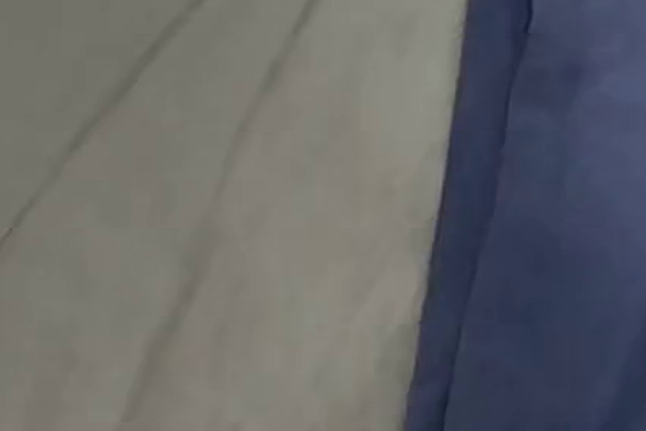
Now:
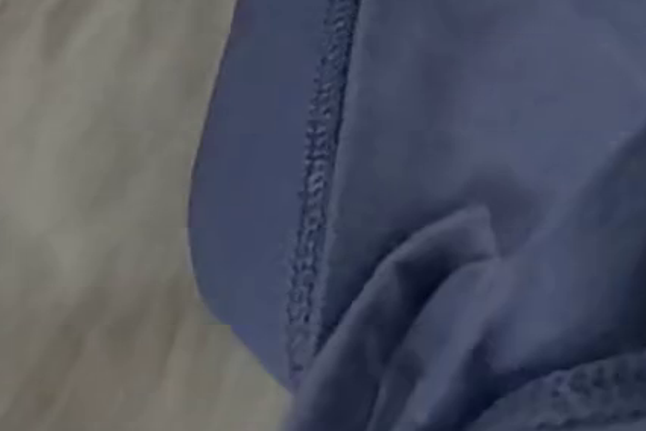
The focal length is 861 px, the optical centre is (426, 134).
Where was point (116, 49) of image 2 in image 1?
[442, 51]
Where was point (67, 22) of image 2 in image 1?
[407, 39]
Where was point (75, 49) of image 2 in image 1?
[417, 54]
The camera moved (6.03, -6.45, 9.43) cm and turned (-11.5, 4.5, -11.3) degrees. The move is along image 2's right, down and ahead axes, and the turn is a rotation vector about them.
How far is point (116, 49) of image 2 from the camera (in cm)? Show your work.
In image 1: (442, 51)
Lens distortion: too large to triangulate
Depth by eye ≈ 17.5 cm
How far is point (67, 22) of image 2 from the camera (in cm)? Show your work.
In image 1: (407, 39)
Lens distortion: too large to triangulate
Depth by eye ≈ 17.2 cm
